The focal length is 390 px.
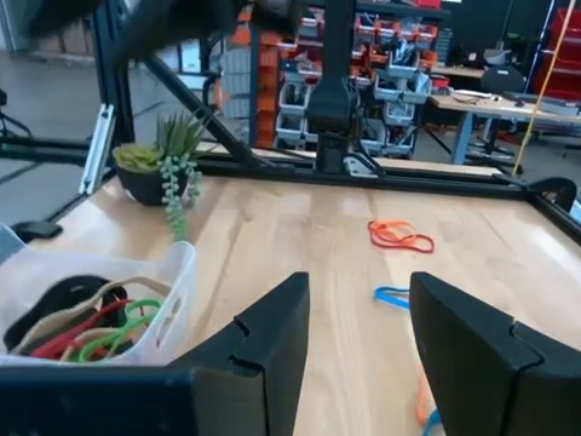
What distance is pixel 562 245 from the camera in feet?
1.729

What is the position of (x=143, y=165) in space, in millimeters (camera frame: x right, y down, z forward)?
(-192, -69, 530)

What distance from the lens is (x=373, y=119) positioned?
7.099ft

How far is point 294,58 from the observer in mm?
2132

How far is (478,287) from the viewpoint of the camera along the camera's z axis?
1.402ft

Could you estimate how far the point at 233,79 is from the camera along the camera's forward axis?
2.542 metres

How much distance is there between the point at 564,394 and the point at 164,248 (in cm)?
46.0

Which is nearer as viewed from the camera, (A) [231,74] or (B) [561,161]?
(A) [231,74]

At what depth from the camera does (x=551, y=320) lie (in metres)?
0.381

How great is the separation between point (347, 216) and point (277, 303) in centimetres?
49.7

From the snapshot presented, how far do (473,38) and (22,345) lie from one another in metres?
4.010

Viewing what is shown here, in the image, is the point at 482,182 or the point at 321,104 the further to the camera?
the point at 482,182

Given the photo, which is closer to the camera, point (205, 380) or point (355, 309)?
point (205, 380)

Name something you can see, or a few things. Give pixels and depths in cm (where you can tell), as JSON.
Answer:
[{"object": "potted plant", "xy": [173, 153], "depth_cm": 54.7}, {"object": "orange band", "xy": [401, 236]}]

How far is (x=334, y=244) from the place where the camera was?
498 millimetres

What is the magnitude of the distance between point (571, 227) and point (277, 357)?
0.652 meters

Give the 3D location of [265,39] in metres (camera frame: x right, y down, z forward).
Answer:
(-0.136, -1.015, 2.244)

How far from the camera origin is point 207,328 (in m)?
0.352
